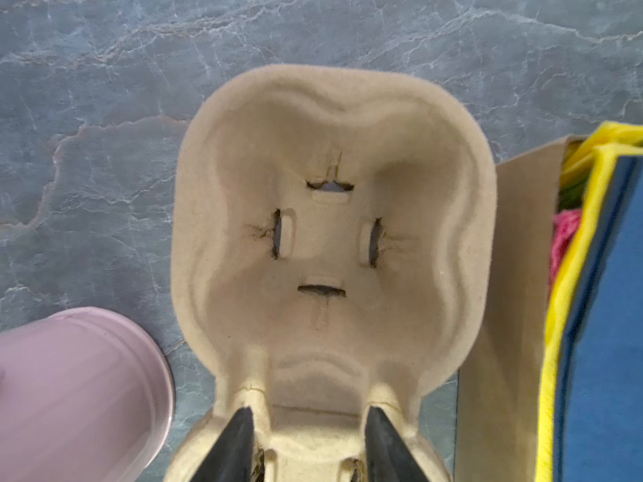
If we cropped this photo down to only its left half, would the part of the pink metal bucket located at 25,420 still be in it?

yes

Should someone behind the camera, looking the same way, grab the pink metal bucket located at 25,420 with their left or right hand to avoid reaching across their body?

left

